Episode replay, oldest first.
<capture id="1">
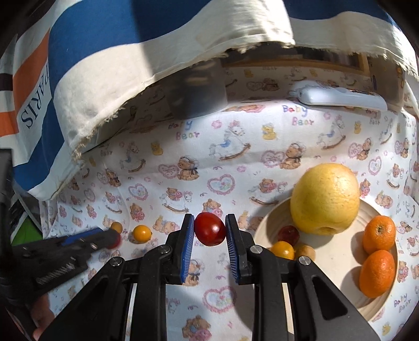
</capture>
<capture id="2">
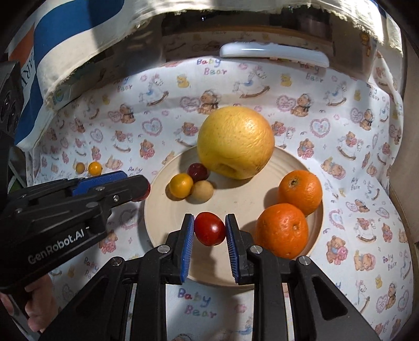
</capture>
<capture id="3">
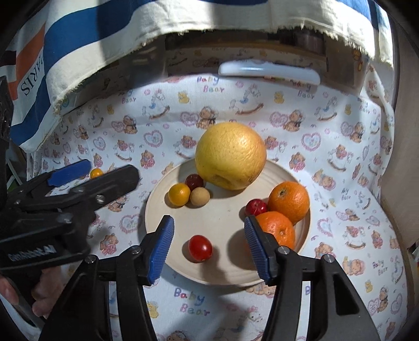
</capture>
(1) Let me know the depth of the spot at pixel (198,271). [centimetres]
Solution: Estimated at 13 cm.
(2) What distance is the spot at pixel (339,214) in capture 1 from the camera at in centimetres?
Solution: It's 11 cm away.
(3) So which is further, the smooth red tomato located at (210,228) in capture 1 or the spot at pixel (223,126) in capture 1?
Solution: I'd go with the spot at pixel (223,126) in capture 1.
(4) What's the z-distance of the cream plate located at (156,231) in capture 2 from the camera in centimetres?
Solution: About 15 cm from the camera.
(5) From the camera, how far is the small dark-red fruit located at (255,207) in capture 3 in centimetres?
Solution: About 17 cm.
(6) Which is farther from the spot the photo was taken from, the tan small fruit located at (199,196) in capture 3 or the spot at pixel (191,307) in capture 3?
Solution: That would be the tan small fruit located at (199,196) in capture 3.
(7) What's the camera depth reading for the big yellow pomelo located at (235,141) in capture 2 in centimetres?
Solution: The camera is 15 cm from the big yellow pomelo located at (235,141) in capture 2.
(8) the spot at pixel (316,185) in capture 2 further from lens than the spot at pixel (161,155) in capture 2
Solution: no
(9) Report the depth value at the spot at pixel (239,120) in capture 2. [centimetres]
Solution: 15 cm.
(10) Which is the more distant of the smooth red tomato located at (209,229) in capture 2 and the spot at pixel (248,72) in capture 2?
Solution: Probably the spot at pixel (248,72) in capture 2.
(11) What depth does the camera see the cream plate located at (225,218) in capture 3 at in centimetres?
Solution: Around 19 cm.
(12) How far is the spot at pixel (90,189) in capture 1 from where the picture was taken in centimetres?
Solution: The depth is 25 cm.
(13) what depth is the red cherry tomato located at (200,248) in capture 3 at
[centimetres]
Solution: I'd estimate 14 cm.
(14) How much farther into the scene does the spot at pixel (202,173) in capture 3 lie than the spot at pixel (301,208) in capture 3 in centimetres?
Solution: Just about 6 cm.
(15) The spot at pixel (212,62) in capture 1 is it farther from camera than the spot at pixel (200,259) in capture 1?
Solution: no
